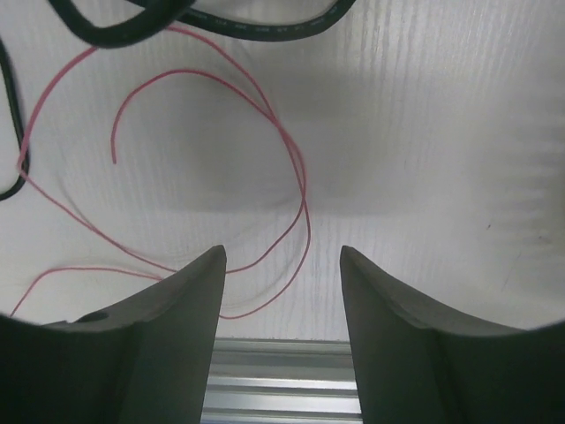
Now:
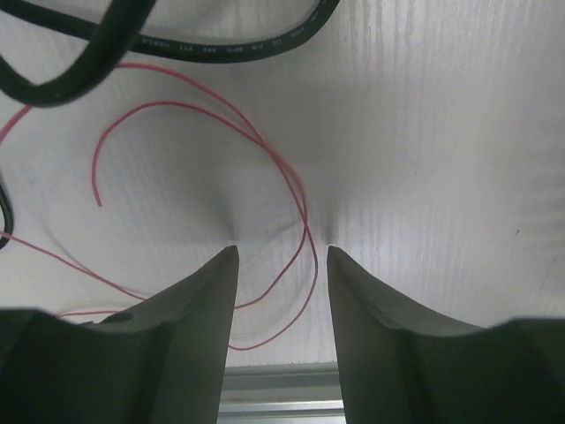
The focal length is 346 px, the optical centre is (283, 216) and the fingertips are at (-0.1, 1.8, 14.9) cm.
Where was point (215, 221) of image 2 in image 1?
[218, 189]
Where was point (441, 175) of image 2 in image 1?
[427, 167]
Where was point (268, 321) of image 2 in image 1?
[256, 290]
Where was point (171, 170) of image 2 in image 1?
[186, 136]
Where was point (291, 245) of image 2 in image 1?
[286, 219]
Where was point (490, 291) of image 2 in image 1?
[460, 282]
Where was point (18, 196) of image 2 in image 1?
[38, 146]
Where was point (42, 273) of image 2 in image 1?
[48, 223]
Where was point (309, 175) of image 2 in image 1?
[311, 154]
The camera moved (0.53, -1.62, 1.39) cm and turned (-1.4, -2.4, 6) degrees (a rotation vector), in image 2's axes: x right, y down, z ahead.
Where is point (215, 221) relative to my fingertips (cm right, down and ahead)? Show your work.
Same point in image 1: (218, 189)
Lens distortion: small
Without the rotation = (218, 189) rotated by (1.4, 2.4, -6) degrees = (230, 187)
Shift in y = 187 - 221 = -34 px
Pixels from centre = 187 - 216 = -29 px
Depth = (focal length * move down - pixels from centre * move ahead) / shift = (346 * (-1.62) - (-29) * 1.39) / (-34) = (-560.52 - (-40.31)) / (-34) = -520.21 / (-34) = 15.3 cm
Right of the camera = (x - centre x) * depth / focal length = (215 - 283) * 15.3 / 346 = -3.0 cm
Down from the camera = (y - centre y) * depth / focal length = (221 - 216) * 15.3 / 346 = 0.2 cm
Offset = (right, down, depth) - fingertips = (-3.0, 0.2, 15.3) - (-0.1, 1.8, 14.9) = (-2.9, -1.6, 0.4) cm
Would closing now pinch that exact spot? maybe
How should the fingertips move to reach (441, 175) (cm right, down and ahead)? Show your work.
Same point in image 1: (427, 167)
Lens distortion: small
Without the rotation = (427, 167) rotated by (1.4, 2.4, -6) degrees = (438, 141)
Shift in y = 141 - 175 = -34 px
Pixels from centre = 141 - 216 = -75 px
Depth = (focal length * move down - pixels from centre * move ahead) / shift = (346 * (-1.62) - (-75) * 1.39) / (-34) = (-560.52 - (-104.25)) / (-34) = -456.27 / (-34) = 13.4 cm
Right of the camera = (x - centre x) * depth / focal length = (441 - 283) * 13.4 / 346 = 6.1 cm
Down from the camera = (y - centre y) * depth / focal length = (175 - 216) * 13.4 / 346 = -1.6 cm
Offset = (right, down, depth) - fingertips = (6.1, -1.6, 13.4) - (-0.1, 1.8, 14.9) = (6.2, -3.4, -1.5) cm
Would closing now pinch that exact spot? no
